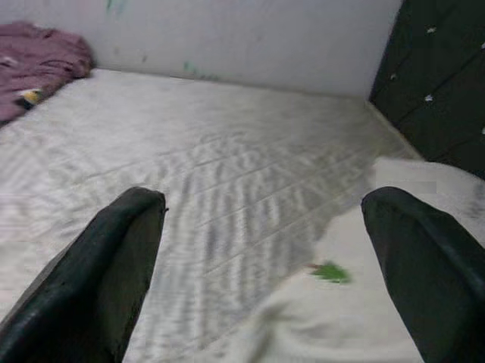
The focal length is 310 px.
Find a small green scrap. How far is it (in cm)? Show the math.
Location: (330, 271)
Edge pixels: (311, 265), (350, 277)
Size in pixels = √((350 - 311)² + (277 - 265)²) = 41 px
Physical size ≈ 4.8 cm
Depth = focal length × physical size / size in pixels = 310 × 4.8 / 41 = 36.3 cm
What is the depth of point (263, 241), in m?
0.591
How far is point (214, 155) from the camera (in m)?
0.832
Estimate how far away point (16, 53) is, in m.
1.131
